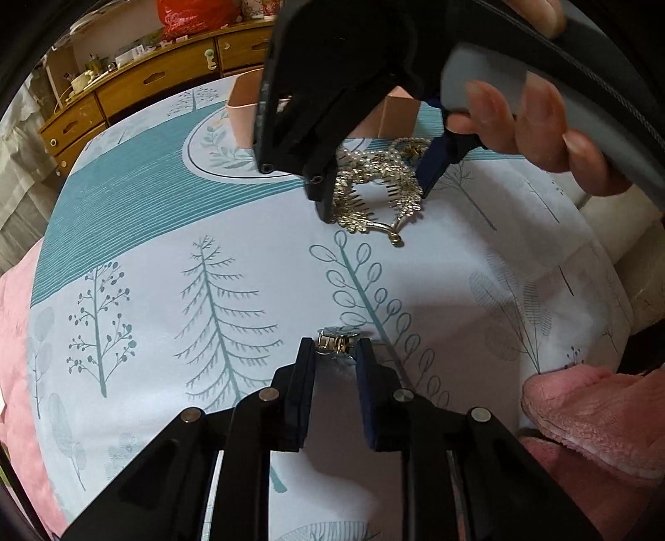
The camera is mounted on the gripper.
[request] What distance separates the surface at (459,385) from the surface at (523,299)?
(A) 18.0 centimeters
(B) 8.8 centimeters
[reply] (B)
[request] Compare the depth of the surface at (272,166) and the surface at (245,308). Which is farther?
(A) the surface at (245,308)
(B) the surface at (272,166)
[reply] (A)
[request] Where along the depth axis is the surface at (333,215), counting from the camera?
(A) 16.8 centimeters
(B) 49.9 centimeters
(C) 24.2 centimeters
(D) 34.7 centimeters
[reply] (A)
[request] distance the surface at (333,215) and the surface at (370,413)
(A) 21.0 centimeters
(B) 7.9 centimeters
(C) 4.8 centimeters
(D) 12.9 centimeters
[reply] (D)
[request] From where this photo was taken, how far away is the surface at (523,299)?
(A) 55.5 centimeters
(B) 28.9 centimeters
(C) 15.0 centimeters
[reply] (C)
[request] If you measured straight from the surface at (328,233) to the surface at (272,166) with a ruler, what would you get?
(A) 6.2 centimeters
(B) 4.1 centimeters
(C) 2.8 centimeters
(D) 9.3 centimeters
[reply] (A)
